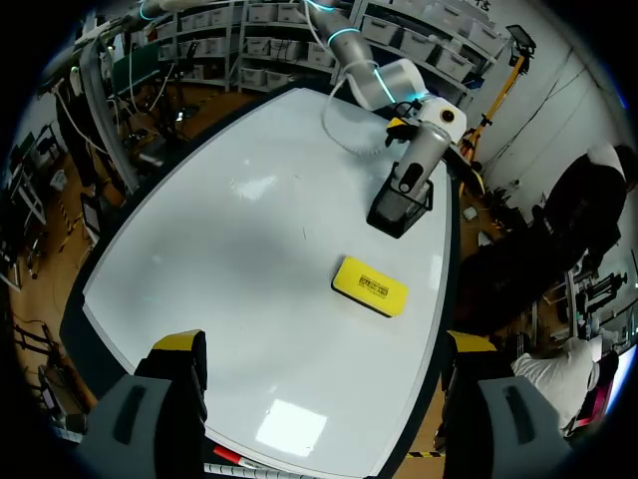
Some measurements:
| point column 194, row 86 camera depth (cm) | 197 |
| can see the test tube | no |
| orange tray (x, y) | not found |
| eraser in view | yes |
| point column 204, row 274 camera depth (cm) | 27 |
